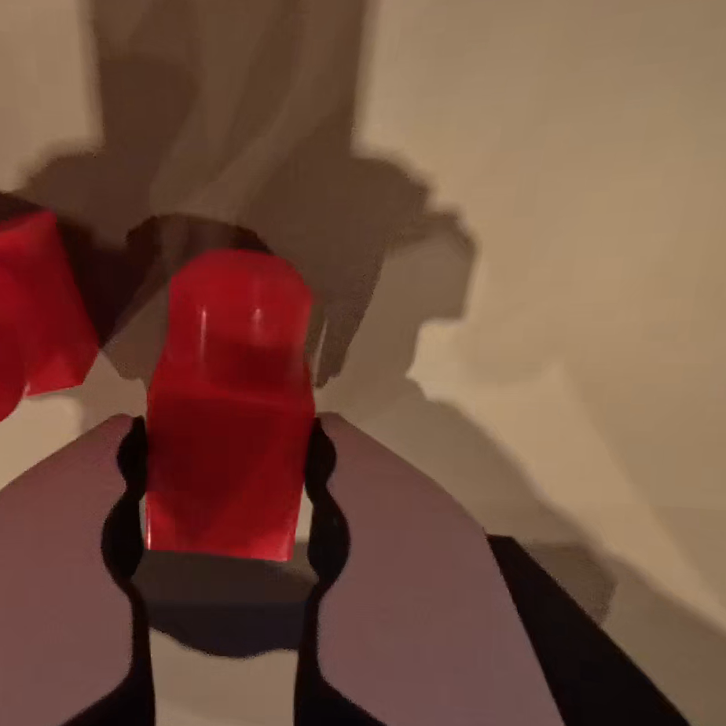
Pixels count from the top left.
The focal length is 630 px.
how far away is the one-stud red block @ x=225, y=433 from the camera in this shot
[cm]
About 11.6 centimetres.
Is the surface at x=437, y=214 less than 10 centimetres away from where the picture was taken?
No.
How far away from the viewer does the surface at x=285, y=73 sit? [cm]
About 12.5 centimetres.
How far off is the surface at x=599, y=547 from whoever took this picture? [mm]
About 182 millimetres.
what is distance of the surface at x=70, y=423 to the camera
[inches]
About 5.6 inches.
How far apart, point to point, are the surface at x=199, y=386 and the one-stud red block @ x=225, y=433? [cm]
About 1.0 centimetres.
